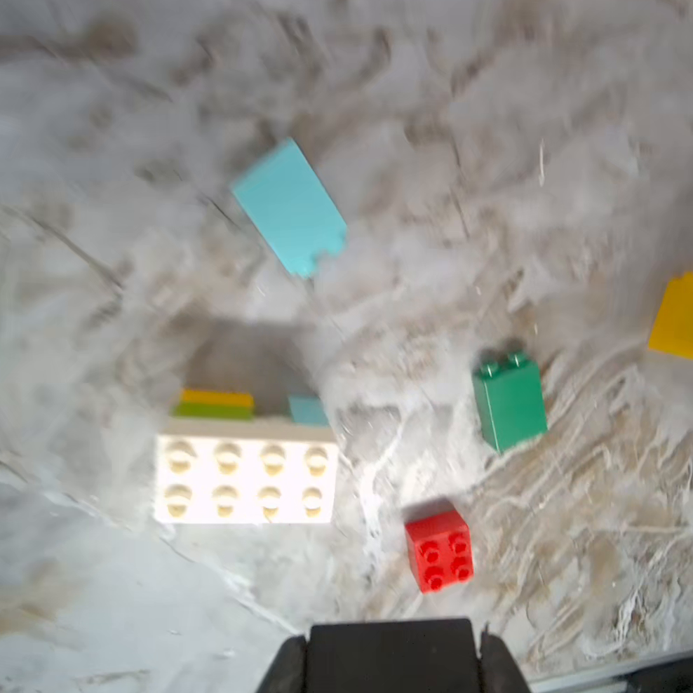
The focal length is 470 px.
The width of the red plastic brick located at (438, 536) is 3.5 cm.
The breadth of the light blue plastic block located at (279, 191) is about 3.1 cm.
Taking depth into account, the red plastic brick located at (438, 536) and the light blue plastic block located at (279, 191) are 17.8 cm apart.
